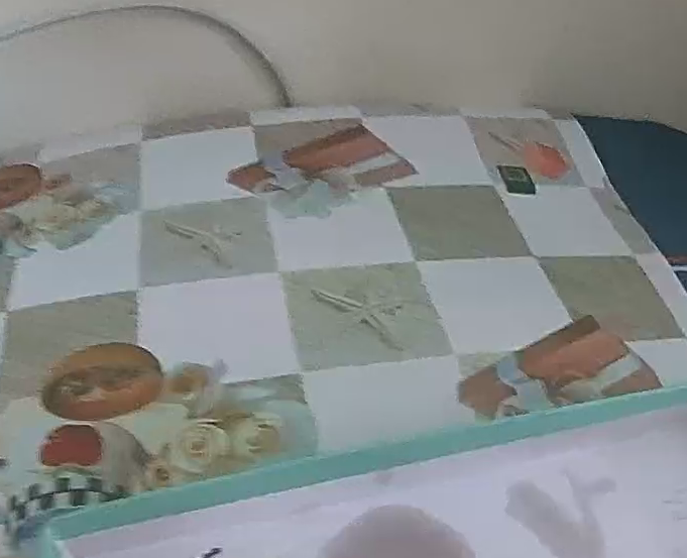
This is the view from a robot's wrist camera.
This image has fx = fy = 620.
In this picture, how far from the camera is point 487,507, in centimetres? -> Point 487,507 sits about 21.2 cm away.
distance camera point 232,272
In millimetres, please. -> That's 291 mm.
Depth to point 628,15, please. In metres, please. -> Looks like 0.403 m.
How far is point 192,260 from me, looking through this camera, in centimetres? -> Around 29.5 cm.
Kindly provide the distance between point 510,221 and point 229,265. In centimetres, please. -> Somewhere around 15.4 cm.
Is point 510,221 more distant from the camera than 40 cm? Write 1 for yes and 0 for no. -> 0
